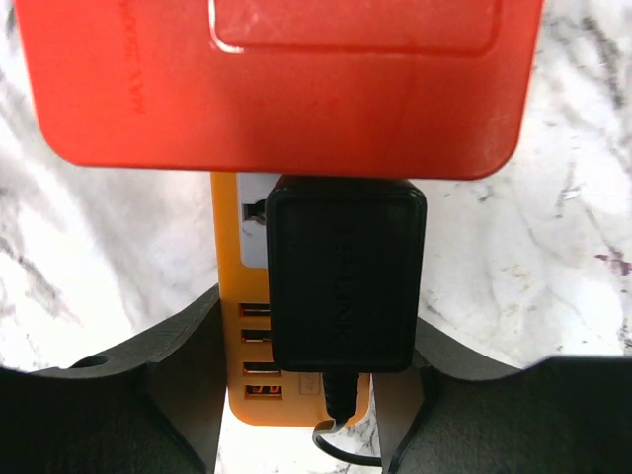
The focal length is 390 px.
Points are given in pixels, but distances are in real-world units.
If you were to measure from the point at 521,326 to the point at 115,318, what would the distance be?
17.1 cm

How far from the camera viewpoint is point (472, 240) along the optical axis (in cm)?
14.3

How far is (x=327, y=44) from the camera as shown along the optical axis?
0.054 metres

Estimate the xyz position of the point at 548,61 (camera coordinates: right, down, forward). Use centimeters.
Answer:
(7.3, -5.7, 12.2)

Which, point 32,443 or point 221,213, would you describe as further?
point 221,213

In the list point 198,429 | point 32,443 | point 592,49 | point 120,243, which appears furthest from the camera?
point 120,243

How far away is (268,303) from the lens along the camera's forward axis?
0.117 m

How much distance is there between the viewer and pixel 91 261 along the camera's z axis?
0.160m

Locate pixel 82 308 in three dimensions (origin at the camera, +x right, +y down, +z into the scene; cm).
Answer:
(-10.4, 2.9, 16.8)

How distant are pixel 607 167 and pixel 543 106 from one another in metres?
0.032

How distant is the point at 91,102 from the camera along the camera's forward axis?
5.7cm

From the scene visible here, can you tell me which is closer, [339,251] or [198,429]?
[339,251]

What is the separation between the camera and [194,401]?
0.095 m

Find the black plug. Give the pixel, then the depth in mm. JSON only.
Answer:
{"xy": [345, 276], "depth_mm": 64}

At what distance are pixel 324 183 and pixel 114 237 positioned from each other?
0.125 m

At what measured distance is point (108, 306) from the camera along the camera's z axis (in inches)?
6.56

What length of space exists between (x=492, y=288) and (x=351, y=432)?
92mm

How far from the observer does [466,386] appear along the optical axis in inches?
1.97
